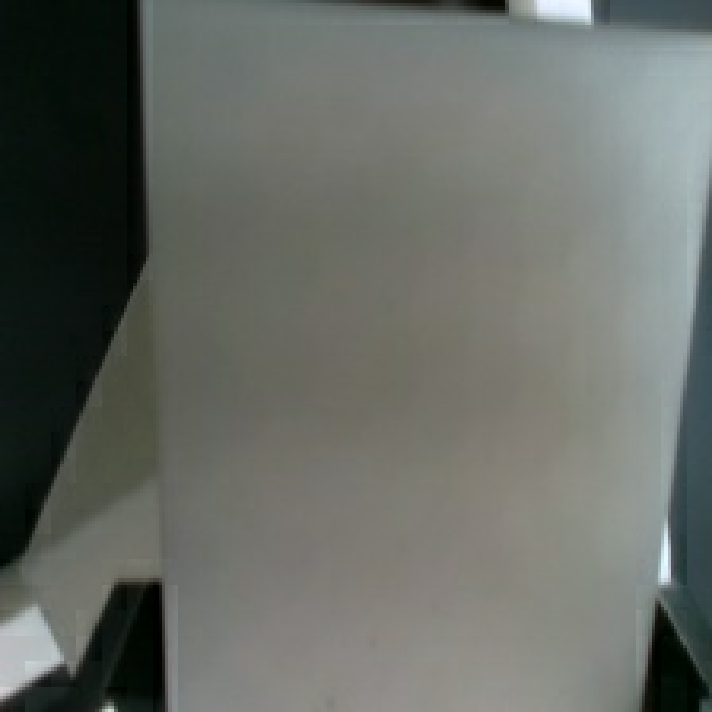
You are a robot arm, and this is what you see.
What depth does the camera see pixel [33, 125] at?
19.7 cm.
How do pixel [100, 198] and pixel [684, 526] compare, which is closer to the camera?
Pixel [100, 198].
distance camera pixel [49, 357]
22.0 cm.
